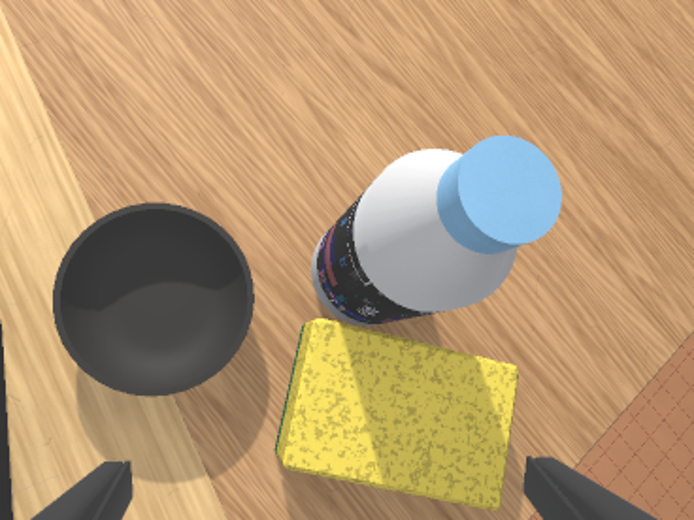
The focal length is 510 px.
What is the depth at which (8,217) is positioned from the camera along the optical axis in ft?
0.723

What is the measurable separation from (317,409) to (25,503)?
13.2 centimetres

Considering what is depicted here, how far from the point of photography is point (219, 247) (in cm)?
23.0

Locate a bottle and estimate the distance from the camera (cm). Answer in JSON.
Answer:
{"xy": [436, 232], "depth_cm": 15.1}

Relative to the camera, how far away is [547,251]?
11.56 inches

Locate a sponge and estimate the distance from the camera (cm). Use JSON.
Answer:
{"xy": [398, 415], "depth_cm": 22.1}

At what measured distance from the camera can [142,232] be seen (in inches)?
8.91

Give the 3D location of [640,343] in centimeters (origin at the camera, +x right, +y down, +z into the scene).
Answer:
(16.2, 4.8, 29.8)

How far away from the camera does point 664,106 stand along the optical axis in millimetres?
335

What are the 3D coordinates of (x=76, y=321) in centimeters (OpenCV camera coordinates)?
(-11.8, 2.7, 20.8)

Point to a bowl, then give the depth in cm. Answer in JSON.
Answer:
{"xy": [153, 300], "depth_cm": 22.7}

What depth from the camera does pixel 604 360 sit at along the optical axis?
290mm

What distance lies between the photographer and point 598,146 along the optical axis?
0.316 metres

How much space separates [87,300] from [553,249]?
0.801 ft

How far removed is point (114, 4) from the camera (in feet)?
0.835
